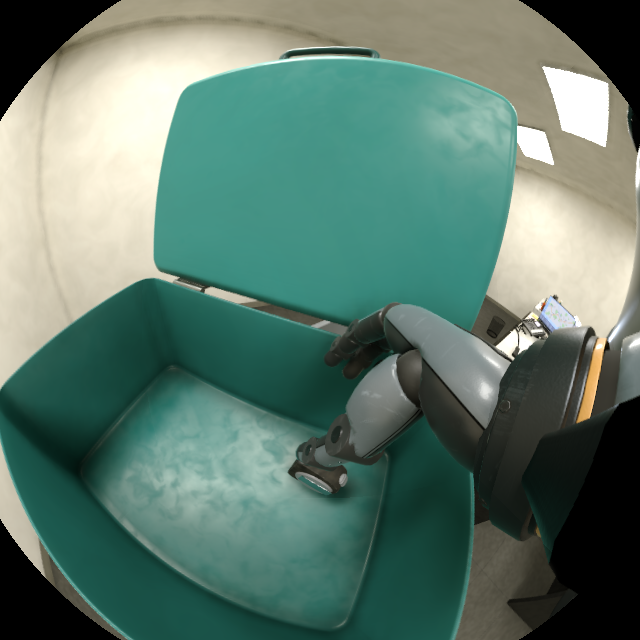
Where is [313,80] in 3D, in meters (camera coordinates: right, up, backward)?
(-0.007, 0.257, -0.146)

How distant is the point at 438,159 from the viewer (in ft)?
0.504

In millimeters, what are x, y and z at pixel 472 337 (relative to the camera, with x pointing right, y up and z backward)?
(57, -7, -72)

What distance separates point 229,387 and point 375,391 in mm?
343

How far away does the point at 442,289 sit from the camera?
0.198 m

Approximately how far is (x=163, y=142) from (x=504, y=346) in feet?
10.913

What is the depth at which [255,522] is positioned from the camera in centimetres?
20.2

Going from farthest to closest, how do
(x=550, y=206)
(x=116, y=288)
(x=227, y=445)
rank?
(x=550, y=206) > (x=116, y=288) > (x=227, y=445)

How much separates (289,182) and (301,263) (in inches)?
3.41

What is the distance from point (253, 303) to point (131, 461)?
250.1cm

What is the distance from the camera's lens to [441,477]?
15.1 centimetres

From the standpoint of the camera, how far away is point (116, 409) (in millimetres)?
257

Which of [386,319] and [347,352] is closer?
[386,319]

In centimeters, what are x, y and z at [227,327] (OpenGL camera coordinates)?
(-12.2, -1.0, -28.2)

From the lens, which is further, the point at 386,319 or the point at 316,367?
the point at 316,367

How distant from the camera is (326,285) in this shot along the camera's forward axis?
0.753 ft

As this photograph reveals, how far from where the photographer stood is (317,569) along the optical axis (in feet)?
0.514

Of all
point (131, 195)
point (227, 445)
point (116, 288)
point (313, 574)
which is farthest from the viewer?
point (116, 288)

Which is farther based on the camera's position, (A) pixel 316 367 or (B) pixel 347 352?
(A) pixel 316 367

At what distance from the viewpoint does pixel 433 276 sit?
19.7 centimetres

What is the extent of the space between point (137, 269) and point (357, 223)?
7.958 ft

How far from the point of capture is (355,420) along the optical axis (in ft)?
0.290

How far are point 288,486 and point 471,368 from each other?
1.010 ft
